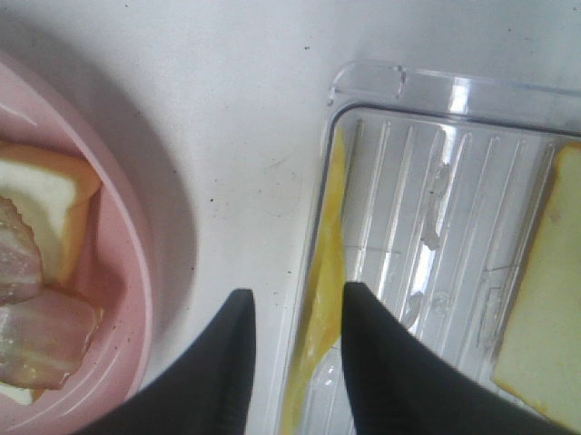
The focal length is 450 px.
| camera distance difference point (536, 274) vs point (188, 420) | 12.0 centimeters |
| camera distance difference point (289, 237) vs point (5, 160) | 3.2 centimeters |
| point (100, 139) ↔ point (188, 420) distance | 13.1 centimeters |
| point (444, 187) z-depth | 19.0 centimeters |
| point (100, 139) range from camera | 16.9 centimeters |
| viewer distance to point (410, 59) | 17.5 centimeters |
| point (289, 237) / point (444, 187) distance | 6.9 centimeters |
